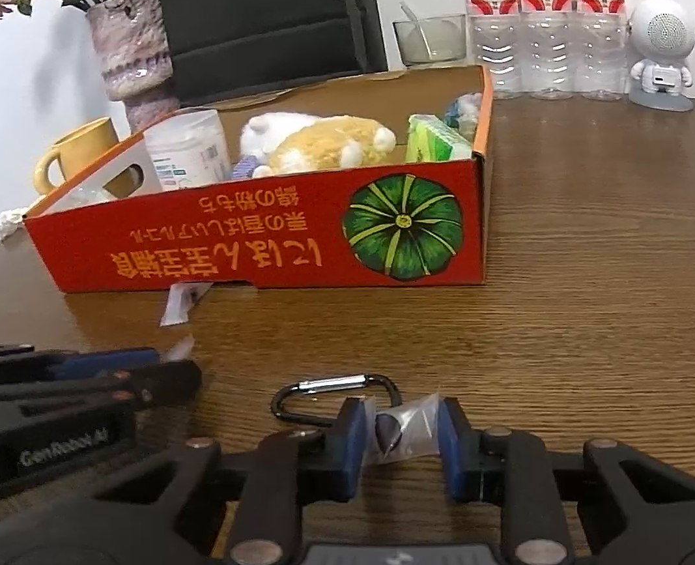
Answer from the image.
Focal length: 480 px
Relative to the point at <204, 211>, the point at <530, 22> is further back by 8 in.
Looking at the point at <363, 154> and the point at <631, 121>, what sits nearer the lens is the point at <363, 154>.
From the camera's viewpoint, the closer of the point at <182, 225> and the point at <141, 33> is the point at <182, 225>.
